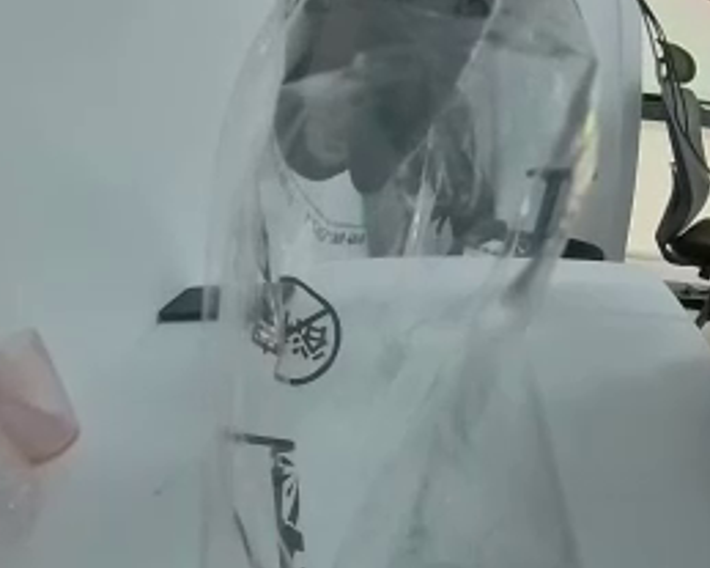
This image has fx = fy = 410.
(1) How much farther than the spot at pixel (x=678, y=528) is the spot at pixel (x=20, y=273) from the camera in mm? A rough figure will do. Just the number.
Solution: 149
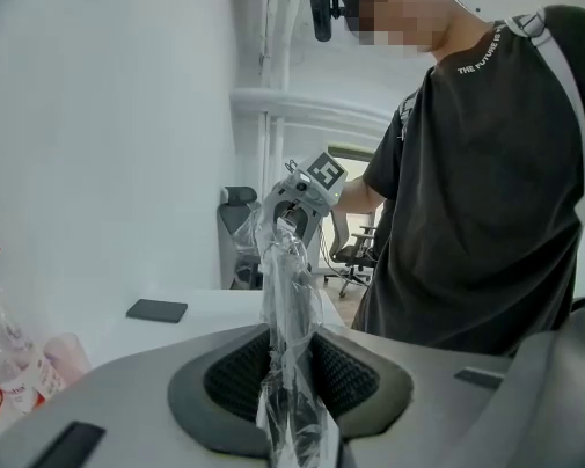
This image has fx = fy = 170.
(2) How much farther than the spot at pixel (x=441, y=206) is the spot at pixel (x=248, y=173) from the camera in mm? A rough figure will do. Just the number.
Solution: 1930
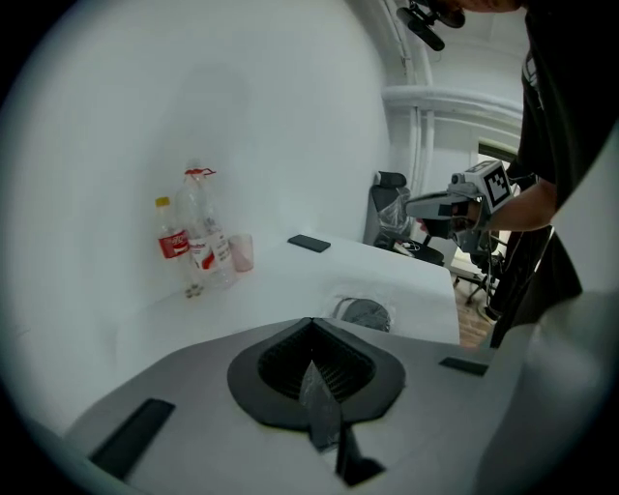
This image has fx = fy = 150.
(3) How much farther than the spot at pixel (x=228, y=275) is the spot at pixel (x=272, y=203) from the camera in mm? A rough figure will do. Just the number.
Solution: 142
